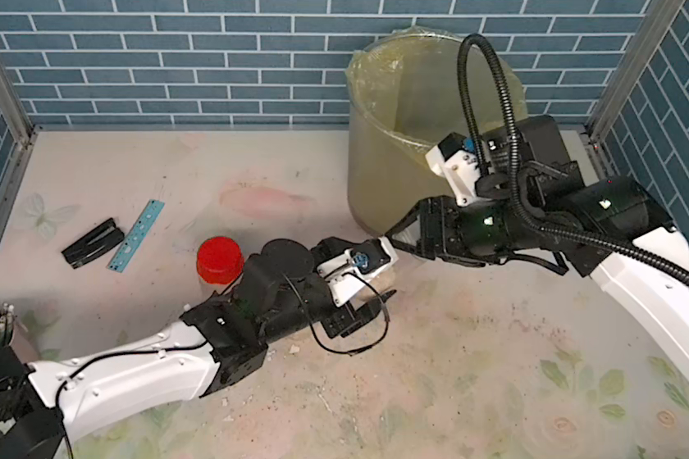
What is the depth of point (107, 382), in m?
0.500
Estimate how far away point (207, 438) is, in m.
0.851
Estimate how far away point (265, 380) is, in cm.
90.4
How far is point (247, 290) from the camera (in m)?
0.622
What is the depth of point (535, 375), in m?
0.918
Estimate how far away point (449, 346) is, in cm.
94.1
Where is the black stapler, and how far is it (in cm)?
(102, 238), 103.4 cm
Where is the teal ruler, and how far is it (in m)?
(139, 231), 1.074 m
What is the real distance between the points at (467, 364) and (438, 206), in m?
0.397
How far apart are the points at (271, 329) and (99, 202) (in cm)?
58.1
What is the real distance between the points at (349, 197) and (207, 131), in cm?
34.8
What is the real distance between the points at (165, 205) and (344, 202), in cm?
33.0
